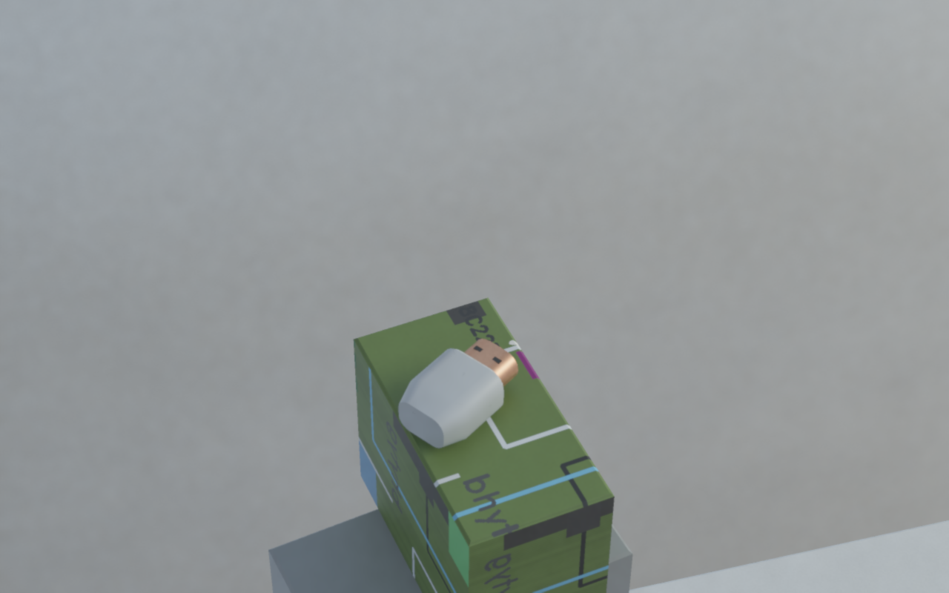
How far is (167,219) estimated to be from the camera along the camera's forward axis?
2.663 feet

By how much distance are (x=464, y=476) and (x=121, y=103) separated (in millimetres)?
377

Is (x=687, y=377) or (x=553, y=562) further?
(x=687, y=377)

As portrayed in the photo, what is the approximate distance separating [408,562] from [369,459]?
27mm

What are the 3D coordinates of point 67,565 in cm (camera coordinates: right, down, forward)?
(-19.3, 12.8, 94.4)

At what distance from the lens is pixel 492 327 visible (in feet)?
1.518

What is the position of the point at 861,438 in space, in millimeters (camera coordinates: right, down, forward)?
(203, 74, 1042)

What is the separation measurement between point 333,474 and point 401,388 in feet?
1.663

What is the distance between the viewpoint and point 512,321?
0.909 m

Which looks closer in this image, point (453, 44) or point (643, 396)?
point (453, 44)

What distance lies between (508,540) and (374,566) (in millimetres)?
64

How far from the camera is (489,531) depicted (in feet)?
1.377

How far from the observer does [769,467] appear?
1.038m

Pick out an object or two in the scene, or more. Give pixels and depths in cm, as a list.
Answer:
- plug (457,393): 43.2 cm

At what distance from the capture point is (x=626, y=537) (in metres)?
1.047

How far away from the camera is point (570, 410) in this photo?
0.963 meters

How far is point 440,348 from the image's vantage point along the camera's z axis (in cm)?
45.8

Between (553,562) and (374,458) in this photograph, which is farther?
(374,458)
